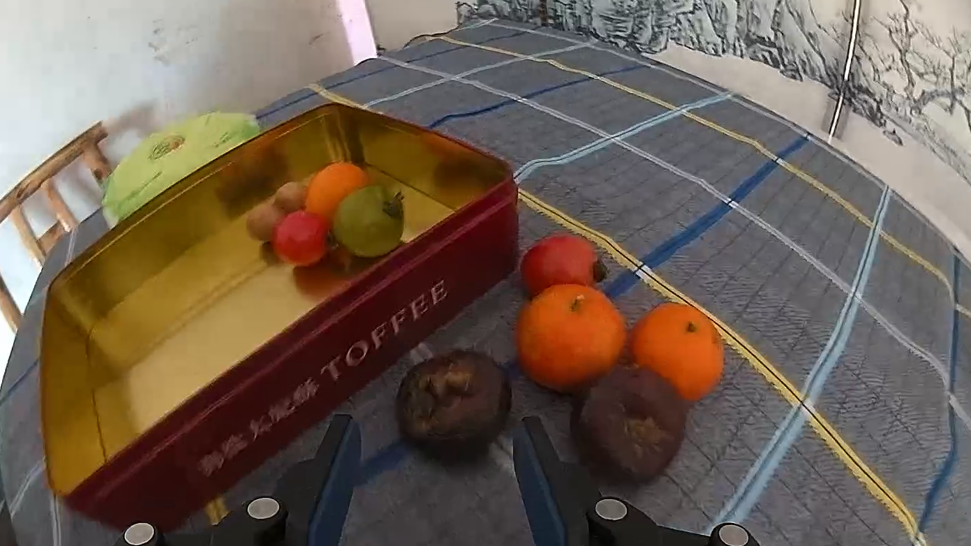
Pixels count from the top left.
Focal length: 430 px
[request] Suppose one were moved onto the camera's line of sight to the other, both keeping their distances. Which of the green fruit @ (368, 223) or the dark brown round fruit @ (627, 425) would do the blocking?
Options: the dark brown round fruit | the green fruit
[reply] the dark brown round fruit
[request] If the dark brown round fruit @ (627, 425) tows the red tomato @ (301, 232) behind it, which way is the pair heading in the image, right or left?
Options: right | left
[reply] right
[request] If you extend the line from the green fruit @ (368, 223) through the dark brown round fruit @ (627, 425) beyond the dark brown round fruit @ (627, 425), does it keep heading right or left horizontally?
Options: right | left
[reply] right
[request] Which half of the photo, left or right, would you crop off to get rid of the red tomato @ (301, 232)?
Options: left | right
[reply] left
